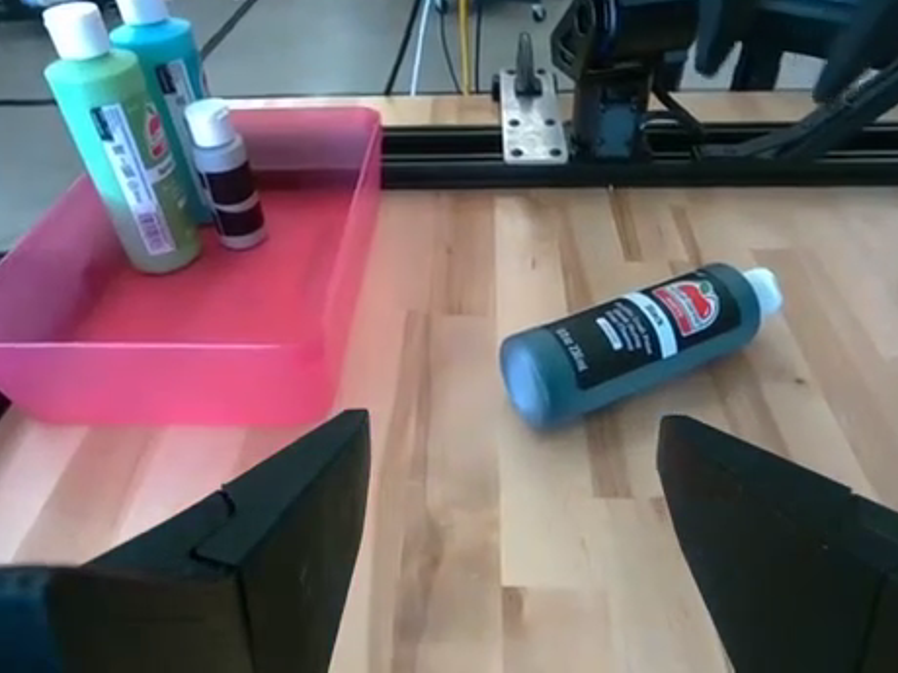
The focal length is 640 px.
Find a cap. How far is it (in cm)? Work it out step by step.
Location: (73, 18)
Opposite edges: (51, 39), (101, 23)
Apparent span = sqrt((101 - 51)^2 + (39 - 23)^2) = 52 px
True span ≈ 2.7 cm
Depth = focal length * true span / apparent span = 640 * 2.7 / 52 = 33.2 cm
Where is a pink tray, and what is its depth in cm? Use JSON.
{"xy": [65, 324], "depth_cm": 37.8}
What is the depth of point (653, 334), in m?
0.313
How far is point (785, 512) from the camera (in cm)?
7.1
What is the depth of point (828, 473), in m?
0.302
